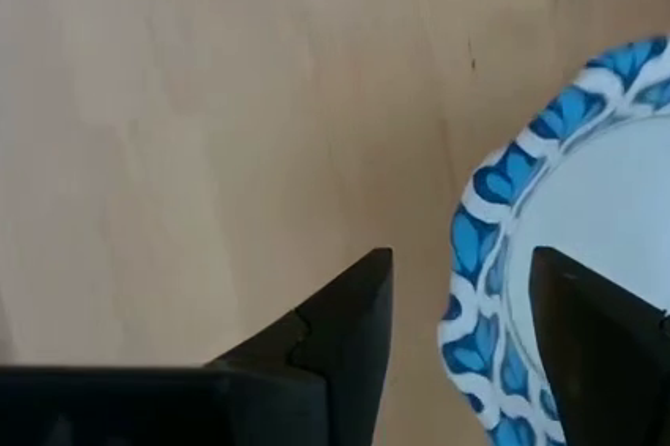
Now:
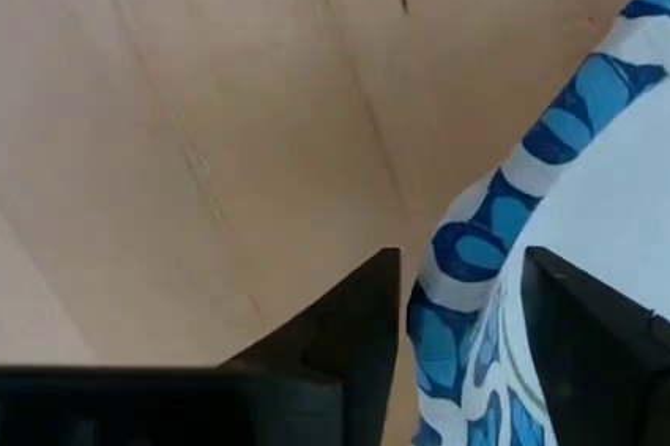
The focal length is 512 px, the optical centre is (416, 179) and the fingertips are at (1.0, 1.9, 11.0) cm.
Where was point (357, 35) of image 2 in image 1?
[444, 81]
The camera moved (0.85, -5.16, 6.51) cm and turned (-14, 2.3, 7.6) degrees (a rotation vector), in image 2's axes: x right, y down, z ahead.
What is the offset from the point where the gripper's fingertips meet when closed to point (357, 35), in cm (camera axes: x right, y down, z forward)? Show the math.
Match in image 1: (444, 81)
Lens distortion: small
With the camera's turn undone = (444, 81) rotated by (14, -2.3, -7.6) degrees = (402, -59)
Disparity in y = -59 − 35 = -94 px
Pixels from centre = -59 − 179 = -238 px
Depth = (focal length × move down − pixels from centre × move ahead) / disparity = (512 × (-5.16) − (-238) × 6.51) / (-94) = (-2641.92 − (-1549.38)) / (-94) = -1092.54 / (-94) = 11.6 cm
Right of the camera = (x − centre x) × depth / focal length = (357 − 416) × 11.6 / 512 = -1.3 cm
Down from the camera = (y − centre y) × depth / focal length = (35 − 179) × 11.6 / 512 = -3.3 cm
Offset = (right, down, depth) − fingertips = (-1.3, -3.3, 11.6) − (1.0, 1.9, 11.0) = (-2.3, -5.2, 0.6) cm
Between the fingers? no
